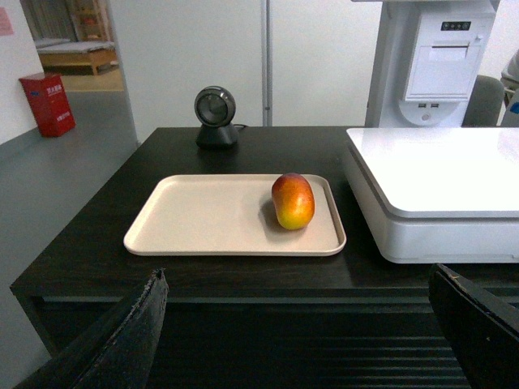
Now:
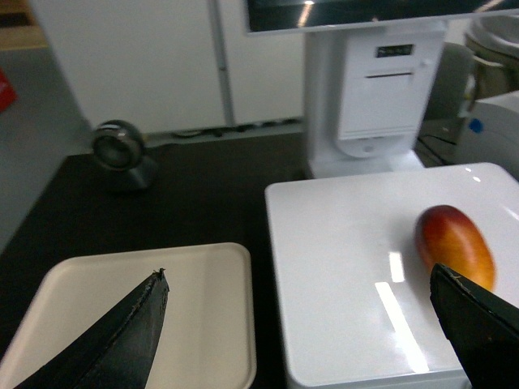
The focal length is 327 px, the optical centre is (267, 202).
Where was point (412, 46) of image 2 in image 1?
[470, 23]
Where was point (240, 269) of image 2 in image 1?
[321, 190]
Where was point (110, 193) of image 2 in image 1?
[199, 147]
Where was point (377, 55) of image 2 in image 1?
[442, 28]
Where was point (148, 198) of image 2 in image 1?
[232, 152]
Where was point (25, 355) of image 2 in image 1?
[147, 223]
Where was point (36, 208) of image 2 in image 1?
[137, 151]
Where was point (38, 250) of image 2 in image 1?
[144, 173]
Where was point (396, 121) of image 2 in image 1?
[452, 88]
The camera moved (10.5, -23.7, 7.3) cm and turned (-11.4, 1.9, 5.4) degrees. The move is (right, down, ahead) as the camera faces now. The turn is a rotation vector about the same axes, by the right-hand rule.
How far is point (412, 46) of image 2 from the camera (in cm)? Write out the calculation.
Match in image 1: (470, 23)
Lens distortion: small
Corrected for the turn = (470, 23) rotated by (11.4, -1.9, -5.4) degrees = (461, -90)
Shift in y = -90 − 46 = -136 px
Pixels from centre = -90 − 202 = -292 px
Depth = (focal length × move down − pixels from centre × move ahead) ÷ shift = (327 × (-23.7) − (-292) × 7.3) ÷ (-136) = (-7749.9 − (-2131.6)) ÷ (-136) = -5618.3 ÷ (-136) = 41.3 cm
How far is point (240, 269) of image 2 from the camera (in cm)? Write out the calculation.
Match in image 1: (321, 190)
Lens distortion: small
Corrected for the turn = (321, 190) rotated by (11.4, -1.9, -5.4) degrees = (307, 119)
Shift in y = 119 − 269 = -150 px
Pixels from centre = 119 − 202 = -83 px
Depth = (focal length × move down − pixels from centre × move ahead) ÷ shift = (327 × (-23.7) − (-83) × 7.3) ÷ (-150) = (-7749.9 − (-605.9)) ÷ (-150) = -7144 ÷ (-150) = 47.6 cm
